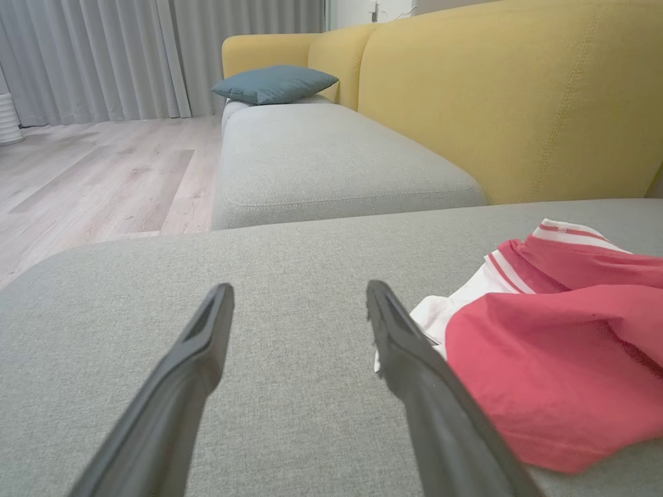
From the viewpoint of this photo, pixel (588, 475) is 7.6 inches away.
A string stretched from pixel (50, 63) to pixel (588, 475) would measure 170.1 inches.
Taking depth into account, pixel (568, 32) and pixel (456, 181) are 11.7 inches apart.
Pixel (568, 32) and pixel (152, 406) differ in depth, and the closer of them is pixel (152, 406).
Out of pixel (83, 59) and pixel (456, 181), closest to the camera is pixel (456, 181).
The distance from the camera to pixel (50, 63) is 114.4 inches.
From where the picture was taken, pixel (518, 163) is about 28.0 inches away.
